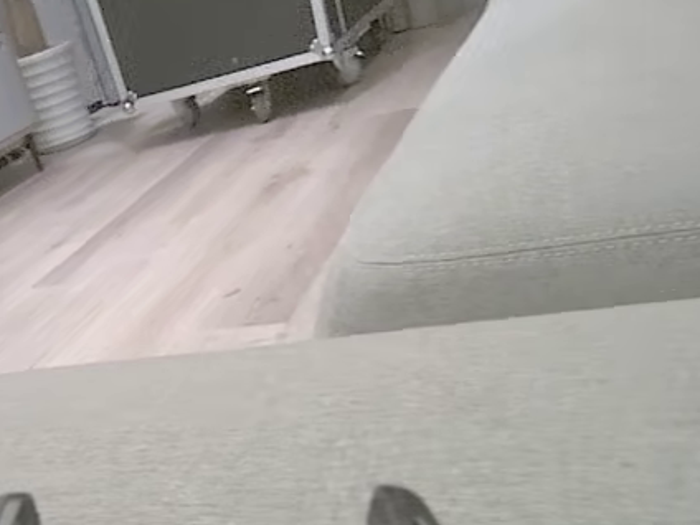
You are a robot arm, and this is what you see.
From the camera, how far is the point at column 53, row 456?
[a] 103.5 inches [b] 24.5 inches [c] 50.3 inches [d] 11.9 inches
[d]
In terms of distance to the camera, which is greater: the point at column 248, row 104 or the point at column 613, row 253?
[a] the point at column 248, row 104 [b] the point at column 613, row 253
[a]
which one closer to camera, the point at column 464, row 296 or the point at column 367, row 104?
[a] the point at column 464, row 296 [b] the point at column 367, row 104
[a]
Camera distance of the point at column 537, row 251?
[a] 37.8 inches [b] 20.2 inches
[b]
